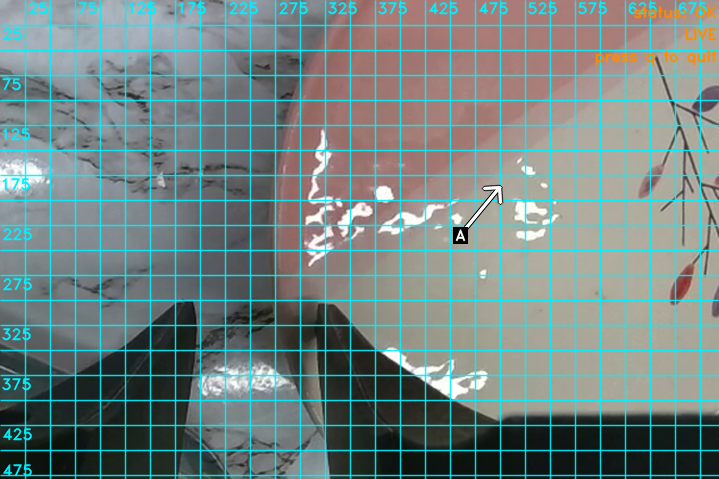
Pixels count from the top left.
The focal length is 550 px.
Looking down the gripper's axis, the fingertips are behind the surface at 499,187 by five centimetres.
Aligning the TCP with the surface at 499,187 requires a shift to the right.
